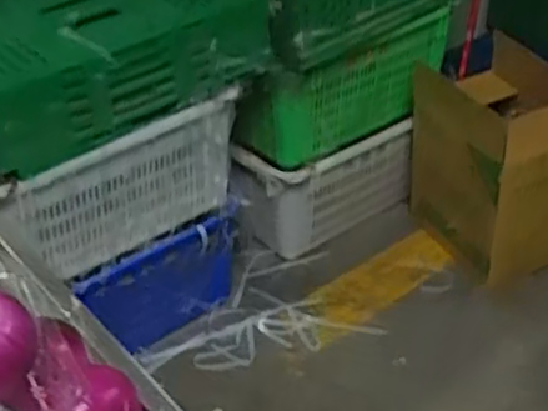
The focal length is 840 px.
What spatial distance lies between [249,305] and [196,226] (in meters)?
0.338

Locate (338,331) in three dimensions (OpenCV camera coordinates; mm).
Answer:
(146, 284, 1907)

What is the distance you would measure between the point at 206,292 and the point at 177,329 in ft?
0.334

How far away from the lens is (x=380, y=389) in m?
1.780

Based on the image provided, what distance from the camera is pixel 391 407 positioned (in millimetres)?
1754

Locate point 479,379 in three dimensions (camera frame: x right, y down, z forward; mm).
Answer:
(432, 364, 1782)

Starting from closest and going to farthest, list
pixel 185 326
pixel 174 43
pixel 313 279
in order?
pixel 174 43, pixel 185 326, pixel 313 279

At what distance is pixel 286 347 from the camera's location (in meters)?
1.869

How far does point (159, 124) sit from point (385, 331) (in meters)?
0.748

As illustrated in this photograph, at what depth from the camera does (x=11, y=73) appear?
1298mm

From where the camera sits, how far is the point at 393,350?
1.848 m

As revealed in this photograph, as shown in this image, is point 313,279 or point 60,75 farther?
point 313,279

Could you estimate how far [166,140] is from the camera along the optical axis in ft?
5.064

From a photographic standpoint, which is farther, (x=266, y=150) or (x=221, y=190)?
(x=266, y=150)

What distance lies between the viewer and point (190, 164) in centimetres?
161.3

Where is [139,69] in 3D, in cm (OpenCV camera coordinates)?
(-22.5, -22.7, 139.1)

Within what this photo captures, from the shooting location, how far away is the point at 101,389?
2.239 feet

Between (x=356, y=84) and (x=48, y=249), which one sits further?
(x=356, y=84)

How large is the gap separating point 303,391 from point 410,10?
34.20 inches

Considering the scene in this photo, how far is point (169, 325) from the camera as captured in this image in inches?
71.93

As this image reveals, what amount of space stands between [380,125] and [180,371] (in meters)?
0.772

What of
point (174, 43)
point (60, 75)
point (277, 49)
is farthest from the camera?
point (277, 49)

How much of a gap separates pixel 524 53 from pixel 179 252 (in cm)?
91.5
